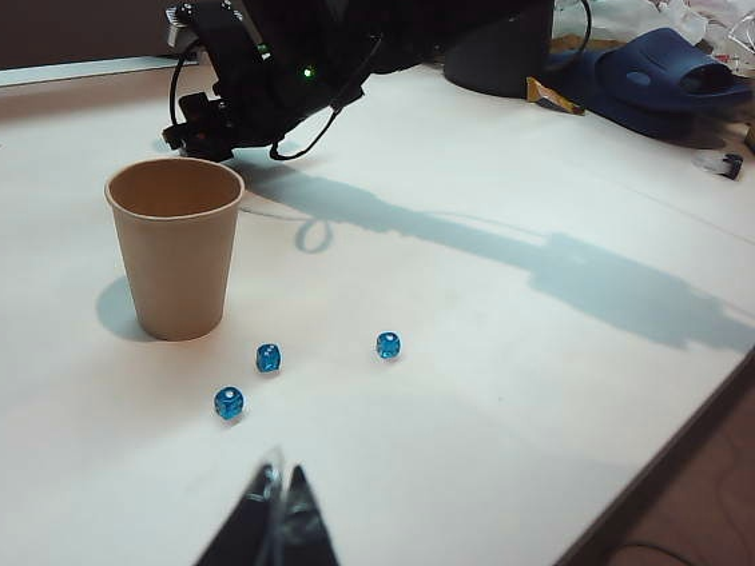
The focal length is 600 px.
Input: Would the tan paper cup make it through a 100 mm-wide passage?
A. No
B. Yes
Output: B
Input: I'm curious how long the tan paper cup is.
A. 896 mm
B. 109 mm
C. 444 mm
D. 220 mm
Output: B
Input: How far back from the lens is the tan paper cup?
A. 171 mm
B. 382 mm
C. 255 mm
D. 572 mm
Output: B
